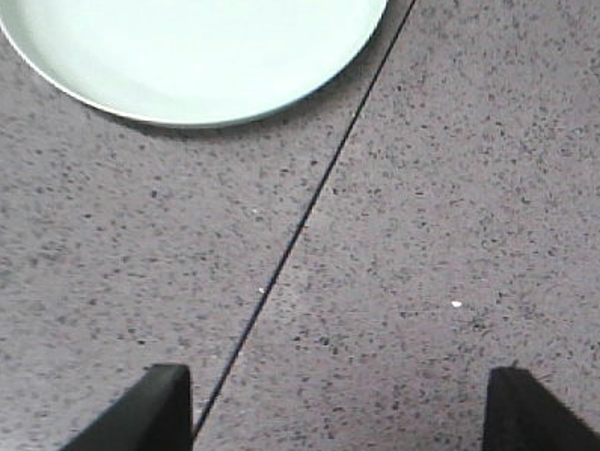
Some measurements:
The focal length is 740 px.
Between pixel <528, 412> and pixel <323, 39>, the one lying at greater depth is pixel <323, 39>.
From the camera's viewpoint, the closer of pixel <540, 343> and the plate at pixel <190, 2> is pixel <540, 343>.
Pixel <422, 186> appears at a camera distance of 333mm.
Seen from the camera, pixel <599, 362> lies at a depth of 303mm.
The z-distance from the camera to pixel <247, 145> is 339mm.
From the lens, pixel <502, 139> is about 344mm away.
